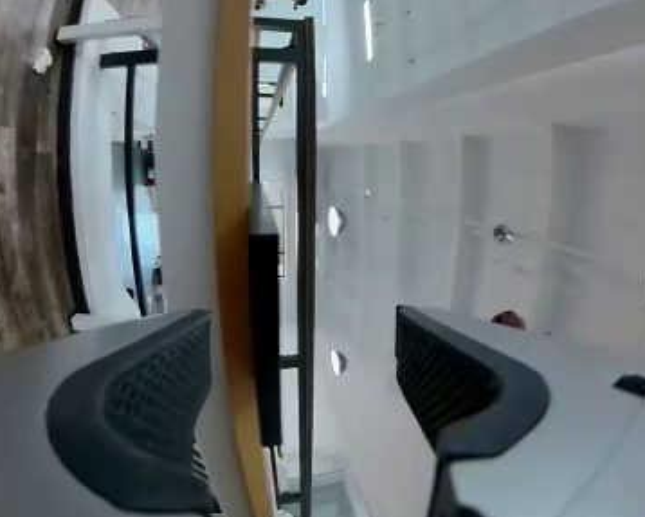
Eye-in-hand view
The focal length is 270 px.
As far as I can tell, the spot at pixel 69,112 is 68 cm from the camera.
In the depth comparison of the spot at pixel 532,191 and the spot at pixel 323,105, the closer one is the spot at pixel 532,191.
The depth of the spot at pixel 514,121 is 220 cm.
Taking the spot at pixel 458,74 as the reference, the spot at pixel 478,2 is farther away by 87 cm.
Straight-line distance, the spot at pixel 458,74 to the spot at pixel 514,121: 118 cm.
The actual distance between the spot at pixel 436,117 and the spot at pixel 532,191 is close to 144 cm.
The segment joining the spot at pixel 69,112 and the spot at pixel 478,2 has a length of 463 cm.
